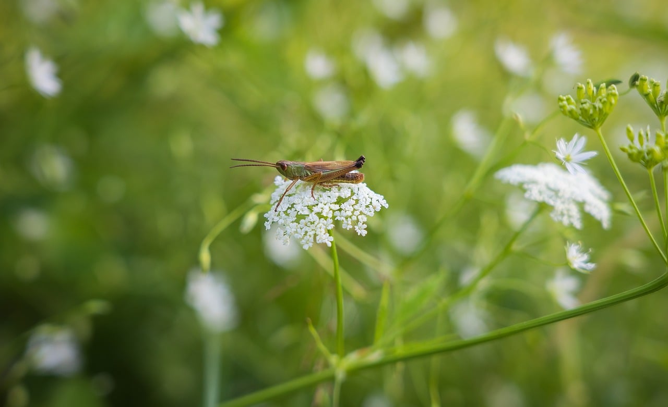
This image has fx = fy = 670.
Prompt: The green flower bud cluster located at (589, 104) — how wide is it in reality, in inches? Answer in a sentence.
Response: The width of the green flower bud cluster located at (589, 104) is 0.4 inches.

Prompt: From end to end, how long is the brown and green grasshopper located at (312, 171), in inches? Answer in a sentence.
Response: Measured end to end, the brown and green grasshopper located at (312, 171) is approximately 1.1 inches.

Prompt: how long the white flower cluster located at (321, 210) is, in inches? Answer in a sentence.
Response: Lengthwise, the white flower cluster located at (321, 210) comes in at around 0.9 inches.

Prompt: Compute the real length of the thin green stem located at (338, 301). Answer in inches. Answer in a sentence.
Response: The overall length of the thin green stem located at (338, 301) works out to 0.9 inches.

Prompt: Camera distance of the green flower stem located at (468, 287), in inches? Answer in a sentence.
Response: The green flower stem located at (468, 287) sits 5.8 inches from the camera.

